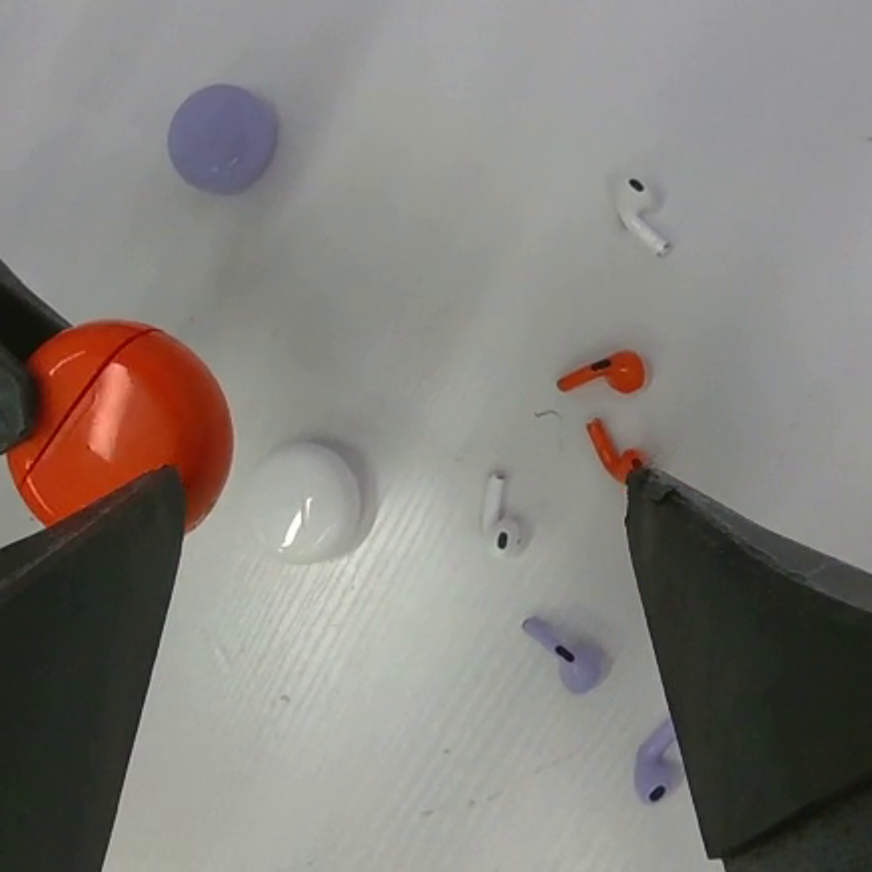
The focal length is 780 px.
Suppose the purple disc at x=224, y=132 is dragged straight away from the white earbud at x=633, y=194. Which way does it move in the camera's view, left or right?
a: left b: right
a
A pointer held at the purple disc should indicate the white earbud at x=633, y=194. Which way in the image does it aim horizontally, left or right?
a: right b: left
a
